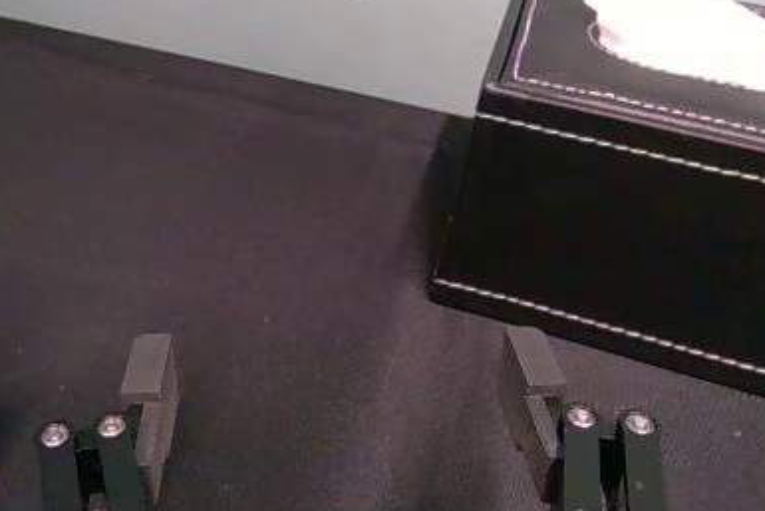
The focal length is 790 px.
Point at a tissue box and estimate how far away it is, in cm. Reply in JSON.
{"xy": [710, 229], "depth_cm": 24.9}
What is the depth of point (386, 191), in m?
0.36
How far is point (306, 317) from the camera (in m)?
0.29
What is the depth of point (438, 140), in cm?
40.0
